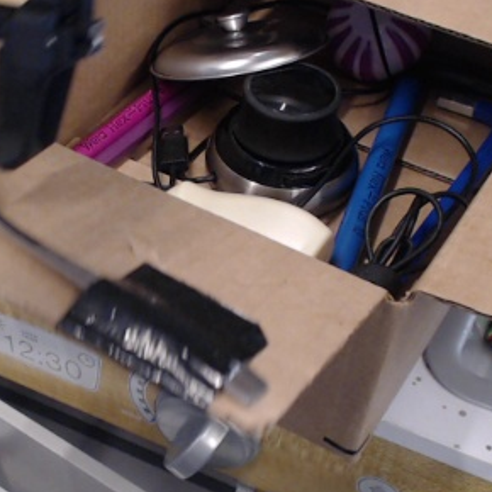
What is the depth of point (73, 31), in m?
0.310
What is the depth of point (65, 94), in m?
0.336
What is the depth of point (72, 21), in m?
0.311
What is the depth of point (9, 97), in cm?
31.6
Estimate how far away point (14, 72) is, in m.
0.312
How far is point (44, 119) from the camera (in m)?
0.341
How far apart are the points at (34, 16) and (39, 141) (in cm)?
5.0
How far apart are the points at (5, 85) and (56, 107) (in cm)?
2.7
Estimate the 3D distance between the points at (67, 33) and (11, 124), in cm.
3.3
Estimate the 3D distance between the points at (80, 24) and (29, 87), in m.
0.024
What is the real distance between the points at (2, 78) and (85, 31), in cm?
2.9
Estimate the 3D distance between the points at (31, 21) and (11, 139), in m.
0.039
